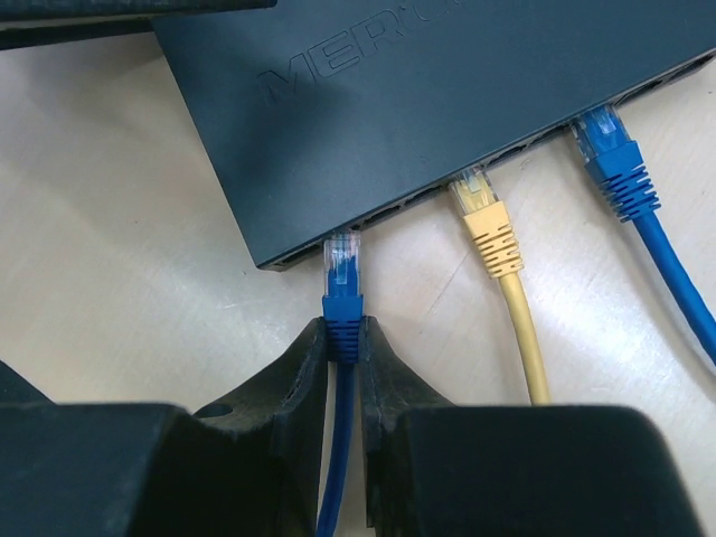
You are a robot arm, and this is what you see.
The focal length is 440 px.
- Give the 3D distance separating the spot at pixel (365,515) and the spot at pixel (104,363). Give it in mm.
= 112
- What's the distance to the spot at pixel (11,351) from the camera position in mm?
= 172
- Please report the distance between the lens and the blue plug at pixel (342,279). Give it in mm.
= 141
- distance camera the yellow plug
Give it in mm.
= 135
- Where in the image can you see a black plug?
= Not in view.
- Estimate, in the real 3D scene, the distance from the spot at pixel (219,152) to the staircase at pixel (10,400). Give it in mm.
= Not in frame.
